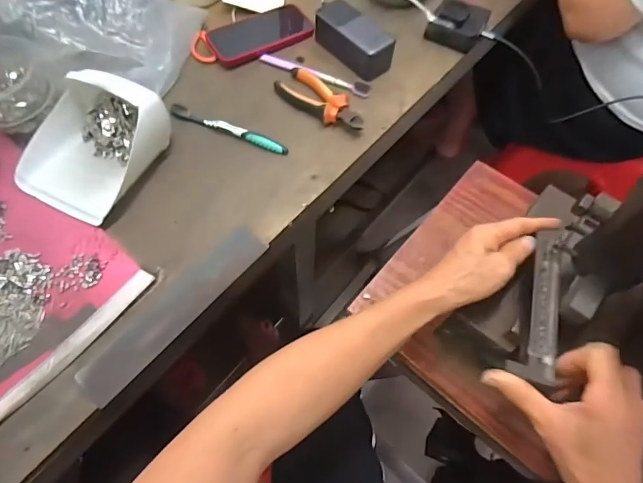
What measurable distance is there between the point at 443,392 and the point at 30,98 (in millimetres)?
648

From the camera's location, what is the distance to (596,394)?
12.20 inches

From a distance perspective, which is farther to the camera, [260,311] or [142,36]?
[260,311]

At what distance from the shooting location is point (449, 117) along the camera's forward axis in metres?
1.195

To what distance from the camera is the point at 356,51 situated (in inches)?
22.96

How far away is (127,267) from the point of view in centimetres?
45.3

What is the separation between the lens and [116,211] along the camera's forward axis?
1.583ft

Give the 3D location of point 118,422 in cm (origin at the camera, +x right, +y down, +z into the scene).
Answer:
(-27.5, 24.5, 52.6)

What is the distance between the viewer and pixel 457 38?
2.081ft

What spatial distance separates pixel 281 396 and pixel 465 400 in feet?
0.786

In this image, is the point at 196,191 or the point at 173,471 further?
the point at 196,191

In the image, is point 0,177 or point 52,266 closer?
point 52,266

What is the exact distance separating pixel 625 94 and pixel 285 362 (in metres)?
0.789

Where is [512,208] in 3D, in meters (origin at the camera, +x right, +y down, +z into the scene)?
(0.259, -0.045, 0.567)

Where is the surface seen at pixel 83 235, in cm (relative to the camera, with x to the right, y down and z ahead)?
(-28.8, -0.8, 46.6)

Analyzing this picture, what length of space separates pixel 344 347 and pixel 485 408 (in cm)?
21.0

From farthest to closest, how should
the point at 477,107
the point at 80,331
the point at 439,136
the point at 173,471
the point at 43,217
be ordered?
the point at 439,136 → the point at 477,107 → the point at 43,217 → the point at 80,331 → the point at 173,471

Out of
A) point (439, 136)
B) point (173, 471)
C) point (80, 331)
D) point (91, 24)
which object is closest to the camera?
point (173, 471)

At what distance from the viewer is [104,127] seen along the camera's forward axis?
0.523 metres

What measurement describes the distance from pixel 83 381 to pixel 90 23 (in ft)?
1.627

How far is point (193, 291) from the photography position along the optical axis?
0.451m

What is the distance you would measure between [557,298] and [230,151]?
410 millimetres

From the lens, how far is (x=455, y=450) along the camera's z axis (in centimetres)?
68.6
